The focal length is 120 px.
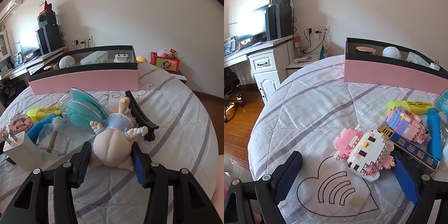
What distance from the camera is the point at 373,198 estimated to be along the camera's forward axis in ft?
0.262

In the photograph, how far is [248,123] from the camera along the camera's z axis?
3.612ft

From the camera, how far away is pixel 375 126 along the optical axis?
14.3cm

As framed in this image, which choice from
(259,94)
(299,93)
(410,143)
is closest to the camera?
(410,143)

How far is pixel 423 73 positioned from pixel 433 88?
0.057 m

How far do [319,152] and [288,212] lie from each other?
0.068m

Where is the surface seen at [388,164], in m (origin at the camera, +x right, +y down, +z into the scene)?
(0.043, 0.043, 0.088)

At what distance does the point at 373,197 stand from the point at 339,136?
7.2 centimetres

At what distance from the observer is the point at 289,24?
964mm

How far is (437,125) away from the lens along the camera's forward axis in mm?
119

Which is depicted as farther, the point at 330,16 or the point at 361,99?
the point at 330,16

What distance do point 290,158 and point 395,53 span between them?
0.268 metres

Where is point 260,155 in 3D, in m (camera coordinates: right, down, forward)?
(-0.087, 0.047, 0.112)

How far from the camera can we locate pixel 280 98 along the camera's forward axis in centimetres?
18.4

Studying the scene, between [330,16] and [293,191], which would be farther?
[330,16]

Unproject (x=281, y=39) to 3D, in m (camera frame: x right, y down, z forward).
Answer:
(-0.490, -0.641, 0.854)

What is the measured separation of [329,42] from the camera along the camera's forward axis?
1215 mm

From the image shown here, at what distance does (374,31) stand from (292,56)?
3.036 feet

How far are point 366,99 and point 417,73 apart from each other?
0.441 ft

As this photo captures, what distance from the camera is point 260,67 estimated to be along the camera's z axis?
887 millimetres

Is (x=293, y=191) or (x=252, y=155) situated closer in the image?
(x=293, y=191)

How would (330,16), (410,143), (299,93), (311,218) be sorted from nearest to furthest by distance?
(311,218) < (410,143) < (299,93) < (330,16)

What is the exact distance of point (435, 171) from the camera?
0.246 feet
